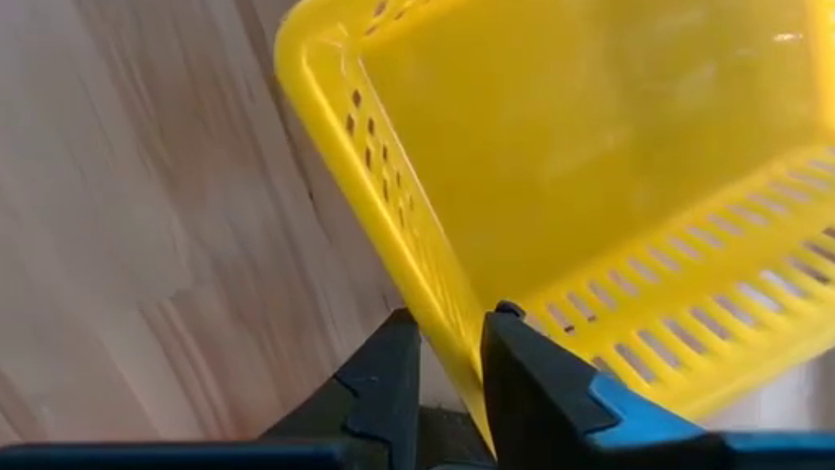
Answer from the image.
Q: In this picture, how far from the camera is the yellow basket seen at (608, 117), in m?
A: approximately 0.195 m
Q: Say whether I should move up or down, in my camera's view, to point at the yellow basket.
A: up
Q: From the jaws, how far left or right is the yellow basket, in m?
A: right: 0.065 m
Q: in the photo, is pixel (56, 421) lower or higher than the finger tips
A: lower
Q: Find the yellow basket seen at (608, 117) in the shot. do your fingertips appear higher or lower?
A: lower
